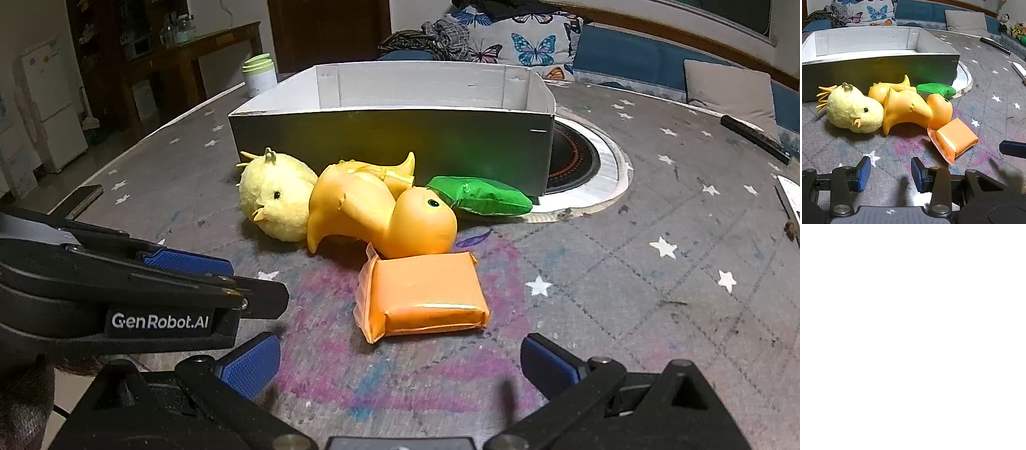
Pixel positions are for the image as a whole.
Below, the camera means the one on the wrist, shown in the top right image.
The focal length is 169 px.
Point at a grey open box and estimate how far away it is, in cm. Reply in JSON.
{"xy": [876, 67], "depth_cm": 24.3}
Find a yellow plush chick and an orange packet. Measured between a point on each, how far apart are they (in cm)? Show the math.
Yellow plush chick: pixel (854, 112), depth ≈ 19.2 cm
Orange packet: pixel (955, 139), depth ≈ 19.6 cm
Offset across the image ≈ 12.5 cm
Depth offset = 19.6 - 19.2 = 0.4 cm
Distance = √(offset across the image² + depth offset²) = √(12.5² + 0.4²) = 12.5 cm
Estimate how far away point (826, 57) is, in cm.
37.1
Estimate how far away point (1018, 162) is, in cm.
19.8
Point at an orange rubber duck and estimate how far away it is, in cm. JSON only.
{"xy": [908, 107], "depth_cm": 19.7}
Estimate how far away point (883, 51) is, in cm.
40.8
